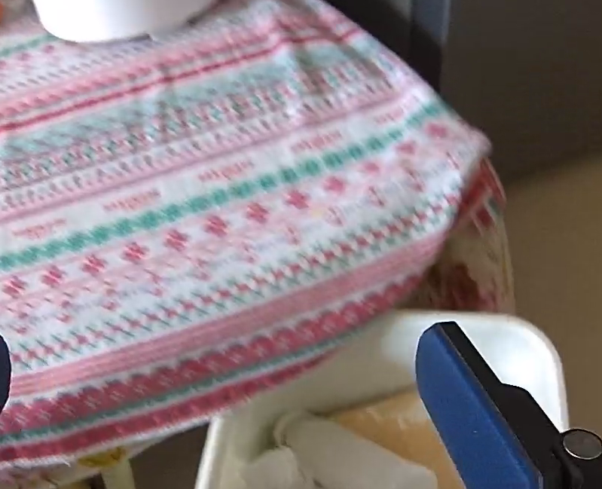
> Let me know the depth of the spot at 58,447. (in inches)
11.9 in
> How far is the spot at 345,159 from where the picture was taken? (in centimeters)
40.4 cm
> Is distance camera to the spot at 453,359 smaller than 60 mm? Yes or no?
no
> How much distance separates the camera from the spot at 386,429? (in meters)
0.447 m
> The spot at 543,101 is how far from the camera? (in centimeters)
67.6 cm
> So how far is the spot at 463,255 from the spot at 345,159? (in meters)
0.128 m
